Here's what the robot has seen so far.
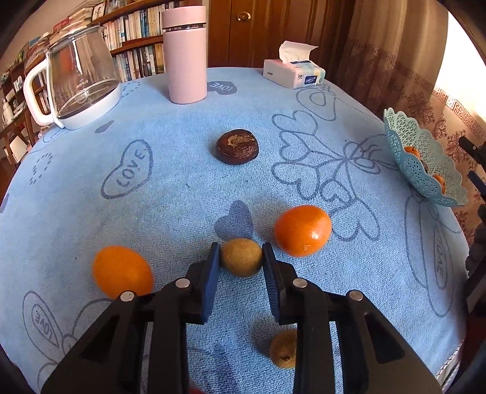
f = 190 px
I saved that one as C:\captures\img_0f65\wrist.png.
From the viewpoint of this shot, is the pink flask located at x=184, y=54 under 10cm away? Nope.
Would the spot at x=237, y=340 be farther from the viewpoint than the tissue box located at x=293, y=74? Nope.
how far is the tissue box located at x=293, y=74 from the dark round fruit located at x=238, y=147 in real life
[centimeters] 26.2
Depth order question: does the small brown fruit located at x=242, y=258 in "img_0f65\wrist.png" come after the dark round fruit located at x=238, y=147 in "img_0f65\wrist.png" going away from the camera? Nope.
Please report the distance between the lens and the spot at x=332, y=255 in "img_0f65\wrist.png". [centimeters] 13.1
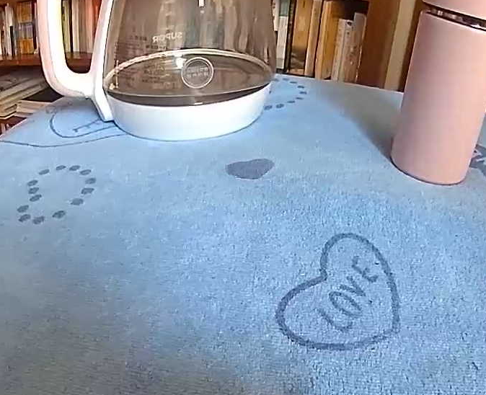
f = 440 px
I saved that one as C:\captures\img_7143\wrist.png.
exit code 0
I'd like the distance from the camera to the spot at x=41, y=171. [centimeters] 28.9
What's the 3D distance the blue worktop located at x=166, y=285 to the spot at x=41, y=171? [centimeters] 14.8
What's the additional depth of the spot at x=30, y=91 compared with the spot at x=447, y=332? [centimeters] 147.9
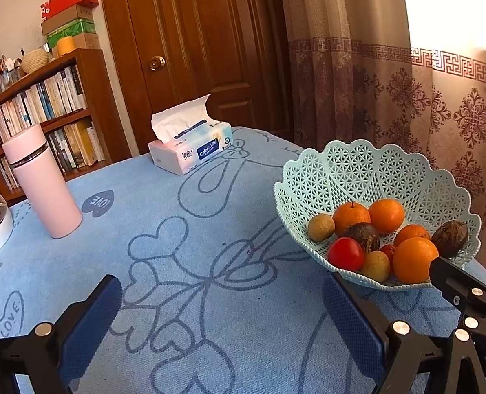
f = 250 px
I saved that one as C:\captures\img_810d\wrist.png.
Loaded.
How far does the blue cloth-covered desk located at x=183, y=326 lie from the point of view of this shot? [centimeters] 17.7
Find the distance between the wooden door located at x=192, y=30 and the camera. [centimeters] 92.6
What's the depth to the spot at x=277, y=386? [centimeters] 13.0
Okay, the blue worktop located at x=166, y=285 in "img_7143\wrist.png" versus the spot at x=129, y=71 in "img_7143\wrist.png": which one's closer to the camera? blue worktop located at x=166, y=285 in "img_7143\wrist.png"
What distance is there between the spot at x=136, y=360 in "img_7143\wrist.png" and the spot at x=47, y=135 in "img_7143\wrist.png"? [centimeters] 24.0
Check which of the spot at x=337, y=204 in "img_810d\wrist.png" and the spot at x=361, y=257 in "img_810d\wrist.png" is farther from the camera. spot at x=337, y=204 in "img_810d\wrist.png"
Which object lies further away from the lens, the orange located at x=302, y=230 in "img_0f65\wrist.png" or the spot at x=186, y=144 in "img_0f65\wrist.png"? spot at x=186, y=144 in "img_0f65\wrist.png"
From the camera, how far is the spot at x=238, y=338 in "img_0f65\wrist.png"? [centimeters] 9.4
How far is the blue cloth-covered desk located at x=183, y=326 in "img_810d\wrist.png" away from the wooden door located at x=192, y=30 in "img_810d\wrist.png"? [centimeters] 114.9
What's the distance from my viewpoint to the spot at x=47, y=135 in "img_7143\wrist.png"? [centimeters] 34.1
